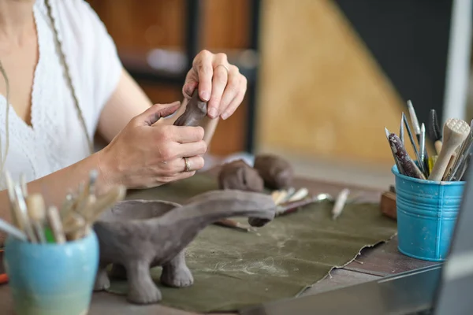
Say the depth of the metal sculpting tool seen at (413, 143). Report lengths in feet. Return JSON.
Answer:
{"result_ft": 4.2}
